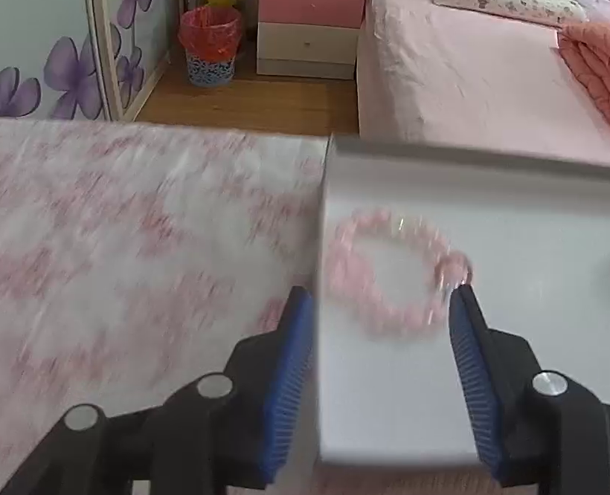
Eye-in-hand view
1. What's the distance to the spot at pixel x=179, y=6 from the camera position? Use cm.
191.5
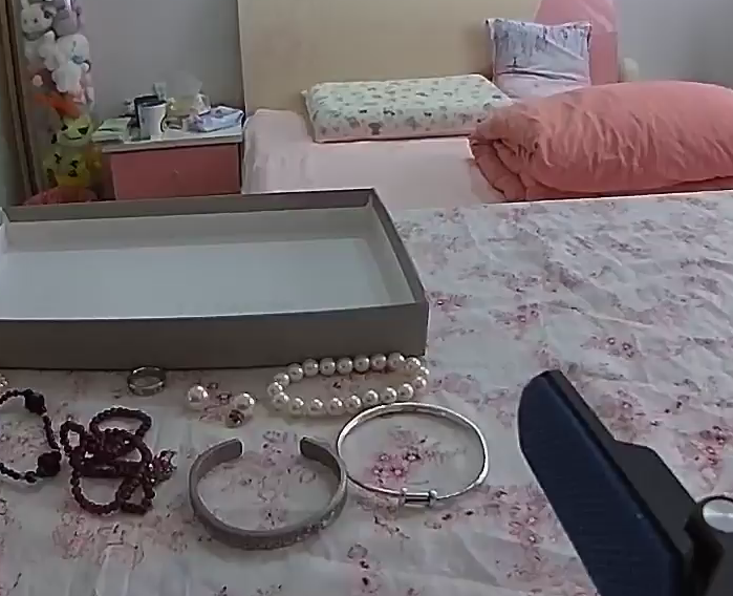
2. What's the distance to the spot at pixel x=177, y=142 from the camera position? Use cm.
198.2
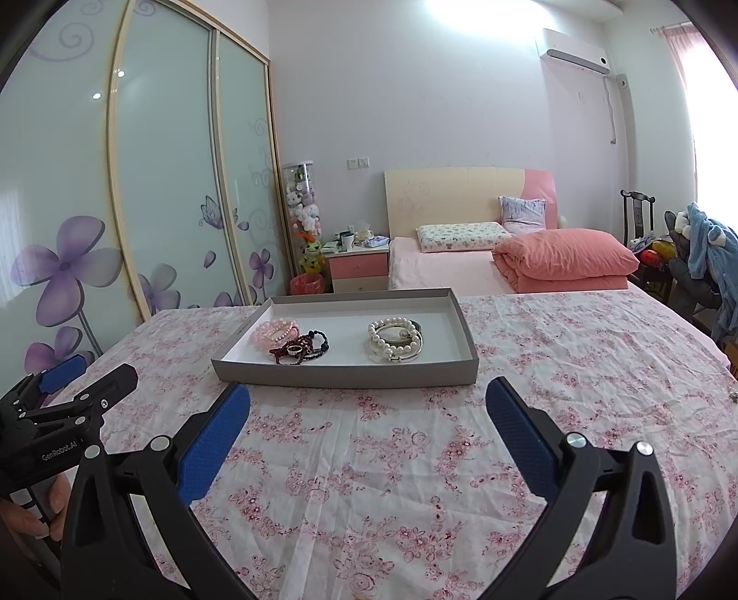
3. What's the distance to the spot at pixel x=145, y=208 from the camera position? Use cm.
87.5
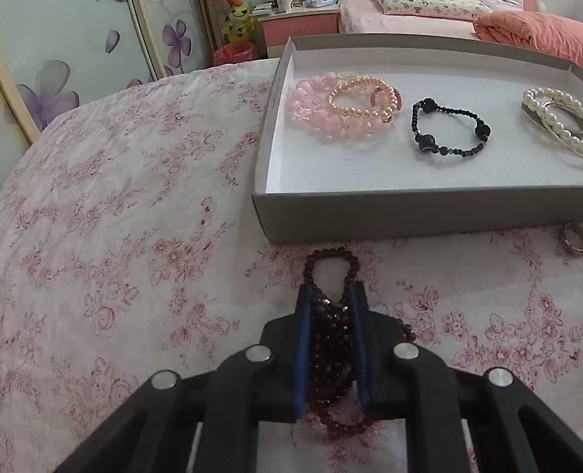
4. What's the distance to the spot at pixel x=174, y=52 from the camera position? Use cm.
134.6
